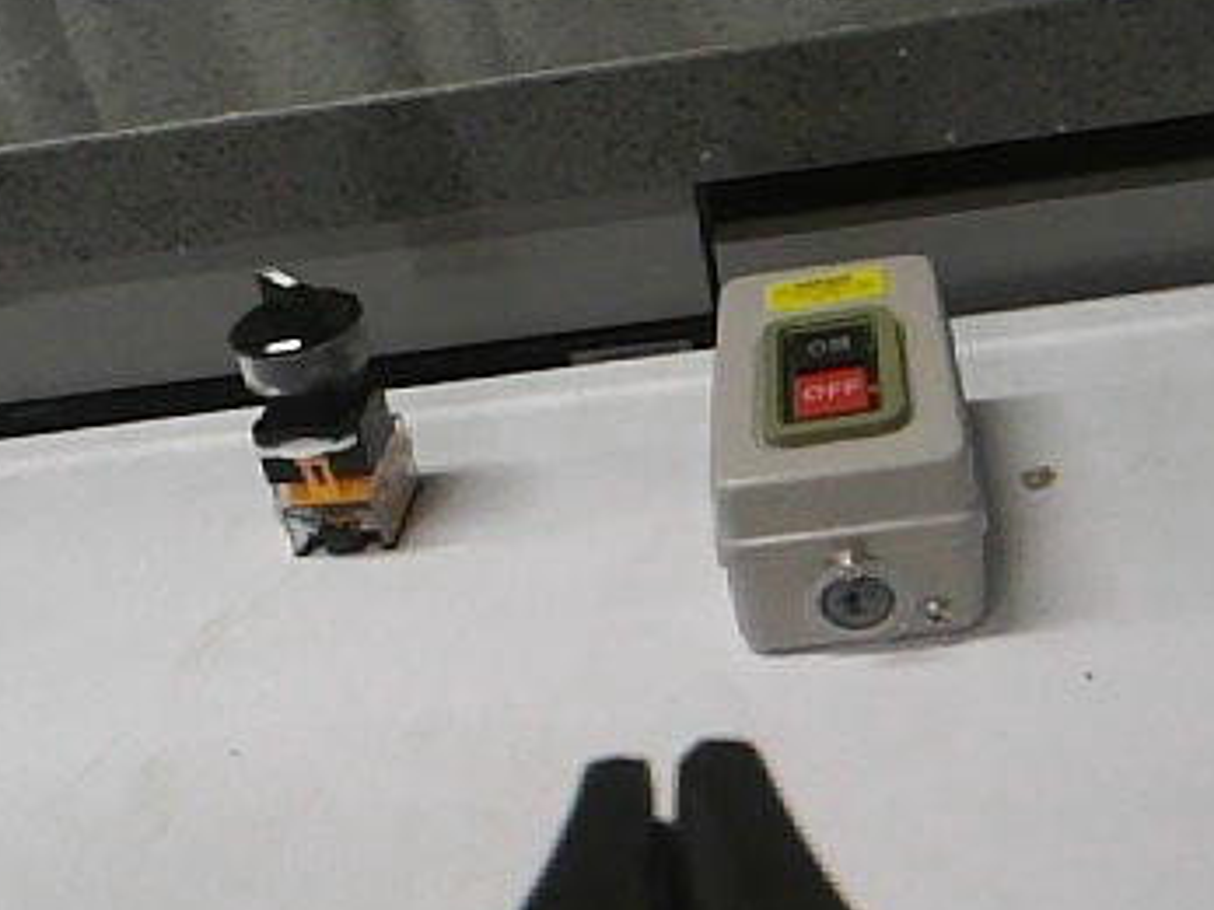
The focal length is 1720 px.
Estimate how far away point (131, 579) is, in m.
0.47
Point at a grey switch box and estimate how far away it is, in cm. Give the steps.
Location: (848, 495)
Edges: (710, 474), (970, 438)
Apparent size = sqrt((970 - 710)^2 + (474 - 438)^2) = 262 px
Actual size: about 5.6 cm
Distance = focal length * actual size / apparent size = 1720 * 5.6 / 262 = 36.8 cm
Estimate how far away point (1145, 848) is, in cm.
32.8
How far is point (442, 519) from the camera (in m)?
0.47
